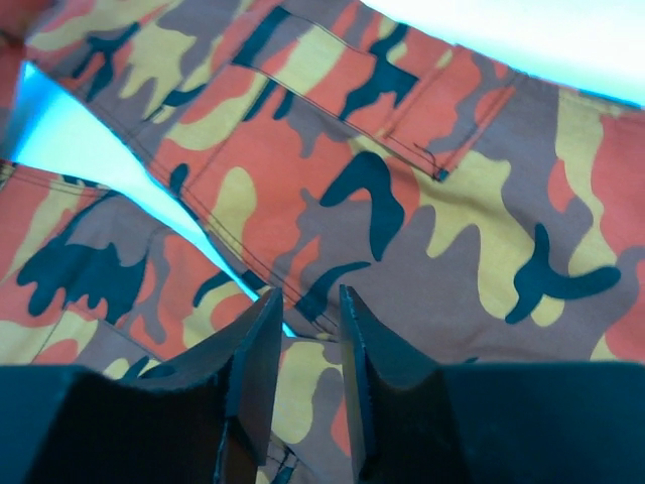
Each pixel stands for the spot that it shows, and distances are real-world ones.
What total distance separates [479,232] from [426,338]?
0.080 meters

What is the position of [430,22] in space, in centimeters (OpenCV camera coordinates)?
(9.2, -19.3, 34.3)

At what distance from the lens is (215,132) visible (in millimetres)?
323

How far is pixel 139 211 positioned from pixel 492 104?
0.286 m

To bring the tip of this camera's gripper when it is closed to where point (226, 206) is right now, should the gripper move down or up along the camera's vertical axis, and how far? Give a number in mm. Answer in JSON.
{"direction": "up", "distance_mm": 49}

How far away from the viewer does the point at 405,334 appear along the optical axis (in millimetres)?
257

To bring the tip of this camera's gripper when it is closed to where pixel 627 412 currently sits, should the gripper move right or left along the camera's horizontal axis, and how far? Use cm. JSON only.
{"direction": "right", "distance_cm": 2.9}

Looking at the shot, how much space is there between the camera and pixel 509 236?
0.261 metres

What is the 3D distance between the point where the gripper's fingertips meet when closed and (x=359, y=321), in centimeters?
4.4

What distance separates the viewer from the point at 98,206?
0.329 m

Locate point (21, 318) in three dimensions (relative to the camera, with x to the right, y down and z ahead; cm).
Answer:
(-23.1, 5.6, 30.0)

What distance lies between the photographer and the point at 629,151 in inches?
10.83

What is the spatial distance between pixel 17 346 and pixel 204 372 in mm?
305

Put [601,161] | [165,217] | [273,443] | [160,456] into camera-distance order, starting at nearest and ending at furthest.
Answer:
1. [160,456]
2. [273,443]
3. [601,161]
4. [165,217]

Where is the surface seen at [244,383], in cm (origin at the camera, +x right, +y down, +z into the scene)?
(-1.6, 2.8, 8.0)

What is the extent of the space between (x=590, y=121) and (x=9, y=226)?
475 millimetres

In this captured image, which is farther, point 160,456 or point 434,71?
point 434,71

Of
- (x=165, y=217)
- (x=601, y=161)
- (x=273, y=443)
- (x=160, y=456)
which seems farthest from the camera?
(x=165, y=217)

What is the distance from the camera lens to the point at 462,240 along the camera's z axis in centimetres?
27.0

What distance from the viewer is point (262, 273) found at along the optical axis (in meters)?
0.281

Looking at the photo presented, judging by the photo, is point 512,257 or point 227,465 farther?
point 512,257

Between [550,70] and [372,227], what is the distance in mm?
192

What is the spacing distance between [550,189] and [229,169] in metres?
0.235

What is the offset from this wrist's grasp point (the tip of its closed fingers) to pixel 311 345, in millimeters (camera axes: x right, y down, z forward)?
(-3, 44, 104)

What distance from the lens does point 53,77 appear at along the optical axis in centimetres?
39.8

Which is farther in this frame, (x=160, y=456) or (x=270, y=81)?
(x=270, y=81)

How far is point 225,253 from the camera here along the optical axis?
0.970ft
